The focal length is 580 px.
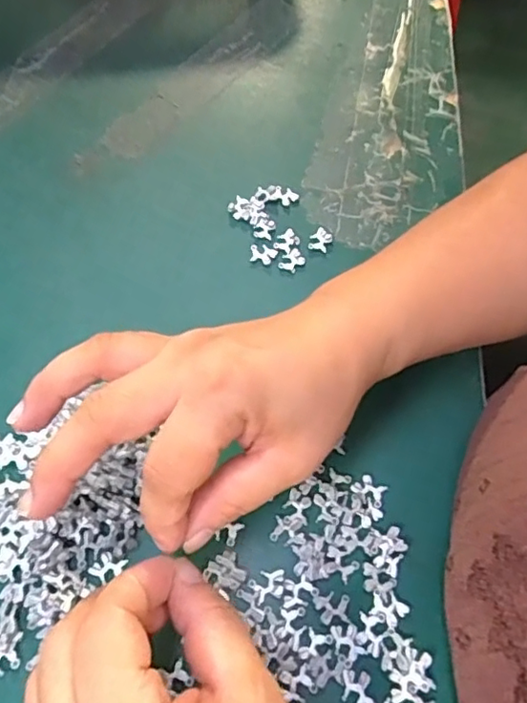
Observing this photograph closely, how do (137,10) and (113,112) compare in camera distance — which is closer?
(113,112)

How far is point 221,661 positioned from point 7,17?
1.529 ft

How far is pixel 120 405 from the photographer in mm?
216

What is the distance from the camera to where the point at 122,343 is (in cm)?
23.2

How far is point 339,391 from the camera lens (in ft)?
0.75

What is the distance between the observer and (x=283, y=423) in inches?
8.63

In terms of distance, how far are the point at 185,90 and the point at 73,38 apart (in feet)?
0.34

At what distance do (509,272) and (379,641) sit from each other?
6.89 inches

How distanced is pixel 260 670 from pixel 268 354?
0.345ft

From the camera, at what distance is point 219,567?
272 millimetres

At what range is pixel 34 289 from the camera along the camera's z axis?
334 mm

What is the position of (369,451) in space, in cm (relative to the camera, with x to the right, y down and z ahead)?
(5.3, 4.8, 29.2)

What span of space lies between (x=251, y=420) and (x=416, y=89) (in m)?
0.30

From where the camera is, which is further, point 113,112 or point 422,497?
point 113,112

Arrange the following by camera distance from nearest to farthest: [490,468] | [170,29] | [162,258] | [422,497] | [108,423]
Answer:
[108,423] → [490,468] → [422,497] → [162,258] → [170,29]

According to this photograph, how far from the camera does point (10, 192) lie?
362mm

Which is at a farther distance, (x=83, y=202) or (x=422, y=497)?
(x=83, y=202)

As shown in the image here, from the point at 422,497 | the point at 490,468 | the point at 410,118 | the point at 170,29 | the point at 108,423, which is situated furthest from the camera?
the point at 170,29

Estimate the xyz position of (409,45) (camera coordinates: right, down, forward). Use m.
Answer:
(0.112, -0.234, 0.413)

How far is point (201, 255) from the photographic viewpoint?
0.34 meters

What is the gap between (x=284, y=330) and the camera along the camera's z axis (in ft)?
0.76

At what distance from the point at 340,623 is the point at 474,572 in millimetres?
65

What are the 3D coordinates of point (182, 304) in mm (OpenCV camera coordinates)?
(-46, -28, 335)
